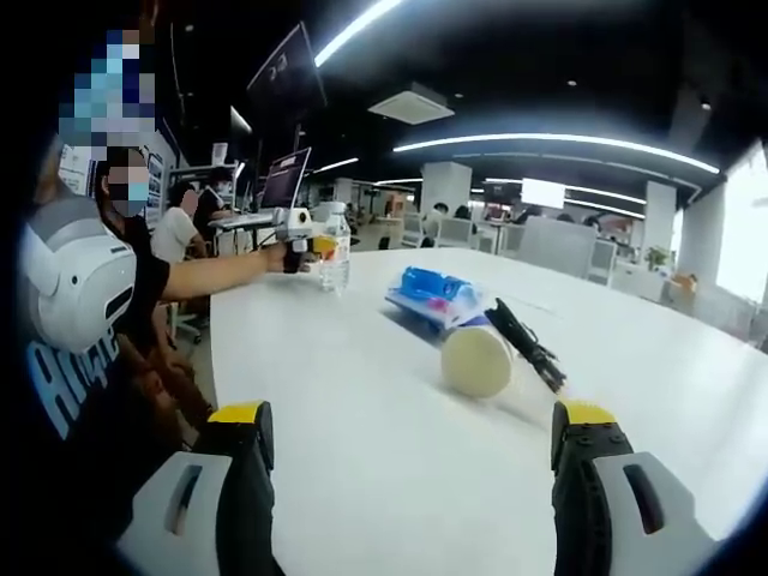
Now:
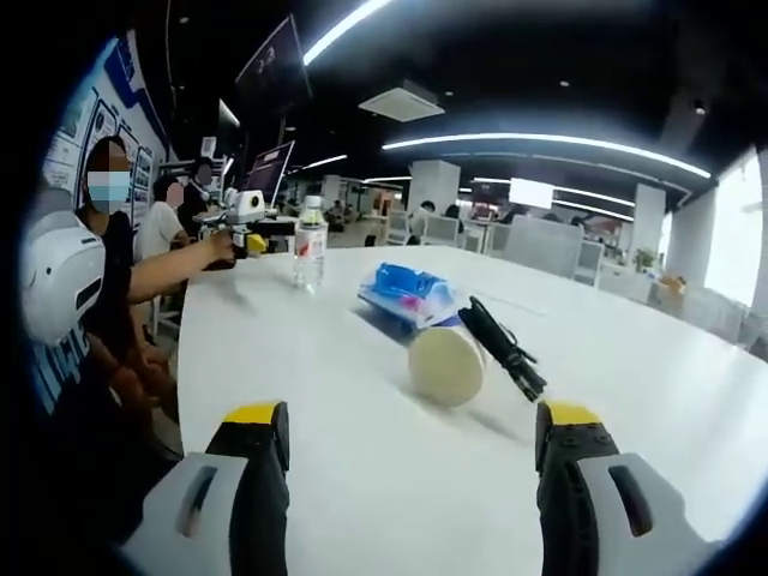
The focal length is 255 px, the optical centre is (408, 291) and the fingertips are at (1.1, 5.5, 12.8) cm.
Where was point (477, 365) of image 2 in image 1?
[506, 361]
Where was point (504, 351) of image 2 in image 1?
[529, 347]
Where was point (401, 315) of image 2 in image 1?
[429, 316]
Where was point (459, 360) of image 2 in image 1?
[488, 357]
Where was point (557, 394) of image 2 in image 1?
[573, 392]
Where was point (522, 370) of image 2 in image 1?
[545, 364]
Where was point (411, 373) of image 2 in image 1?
[442, 371]
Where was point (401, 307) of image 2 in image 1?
[429, 309]
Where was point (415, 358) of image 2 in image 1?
[447, 356]
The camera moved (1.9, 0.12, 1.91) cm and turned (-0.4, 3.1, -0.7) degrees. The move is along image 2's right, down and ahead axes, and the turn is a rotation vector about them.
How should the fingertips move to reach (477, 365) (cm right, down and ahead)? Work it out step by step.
Match in image 1: (506, 361)
Lens distortion: too large to triangulate
Depth ≈ 19.7 cm
Right of the camera ≈ 5.7 cm
Down from the camera ≈ 6.0 cm
Offset = (right, down, depth) - fingertips = (5.7, 6.0, 19.7) - (1.1, 5.5, 12.8) = (4.6, 0.5, 6.9) cm
Between the fingers? no
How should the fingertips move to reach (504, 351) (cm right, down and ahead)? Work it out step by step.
Match in image 1: (529, 347)
Lens distortion: small
With the camera's turn undone = (529, 347) rotated by (0.4, -3.1, 0.7) degrees = (512, 345)
Shift in x = 512 - 504 = 8 px, too small to triangulate
Depth ≈ 19.9 cm
Right of the camera ≈ 8.0 cm
Down from the camera ≈ 5.0 cm
Offset = (right, down, depth) - fingertips = (8.0, 5.0, 19.9) - (1.1, 5.5, 12.8) = (6.9, -0.5, 7.1) cm
Between the fingers? no
